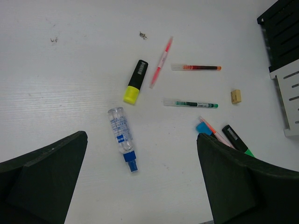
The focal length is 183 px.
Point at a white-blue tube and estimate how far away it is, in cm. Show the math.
Location: (120, 133)
Opposite edges: (114, 108), (134, 171)
Span in the image = √((134 - 114)² + (171 - 108)²) = 66 px
True span ≈ 12.9 cm
Distance from the camera = focal length · true span / span in the image = 183 · 12.9 / 66 = 35.8 cm
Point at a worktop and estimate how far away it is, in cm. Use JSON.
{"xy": [55, 84], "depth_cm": 36.1}
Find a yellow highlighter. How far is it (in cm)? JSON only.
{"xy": [135, 81], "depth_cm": 39.4}
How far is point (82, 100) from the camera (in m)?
0.369
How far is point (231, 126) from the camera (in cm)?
45.3
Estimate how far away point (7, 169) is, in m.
0.073
